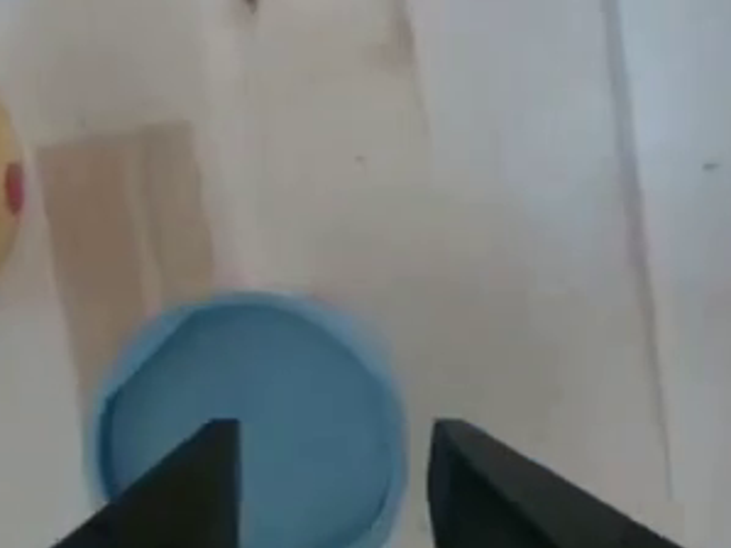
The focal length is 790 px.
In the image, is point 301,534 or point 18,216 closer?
point 301,534

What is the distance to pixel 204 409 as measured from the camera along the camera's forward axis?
0.505ft

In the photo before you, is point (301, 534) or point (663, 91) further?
point (663, 91)

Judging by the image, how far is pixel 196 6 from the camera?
18.0cm

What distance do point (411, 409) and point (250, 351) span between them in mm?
47

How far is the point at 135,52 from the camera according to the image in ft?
0.591

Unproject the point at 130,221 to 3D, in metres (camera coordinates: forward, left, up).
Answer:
(0.182, 0.055, 0.012)

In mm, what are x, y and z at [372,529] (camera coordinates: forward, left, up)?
(154, -1, -50)

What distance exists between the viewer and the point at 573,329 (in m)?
0.183

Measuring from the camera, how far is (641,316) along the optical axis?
18.2 centimetres

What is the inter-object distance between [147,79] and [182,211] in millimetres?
31

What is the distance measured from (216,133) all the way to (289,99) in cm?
1.8

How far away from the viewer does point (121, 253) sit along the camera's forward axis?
18.2cm

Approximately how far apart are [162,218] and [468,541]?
118 millimetres

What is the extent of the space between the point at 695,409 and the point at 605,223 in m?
0.046

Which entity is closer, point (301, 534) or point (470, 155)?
point (301, 534)

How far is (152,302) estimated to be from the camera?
7.18 inches

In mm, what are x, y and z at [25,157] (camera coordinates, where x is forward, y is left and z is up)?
(181, 81, 28)

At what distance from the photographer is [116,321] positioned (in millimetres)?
182

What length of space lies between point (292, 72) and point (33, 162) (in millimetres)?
65

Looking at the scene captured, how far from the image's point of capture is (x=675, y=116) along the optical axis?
0.593 feet
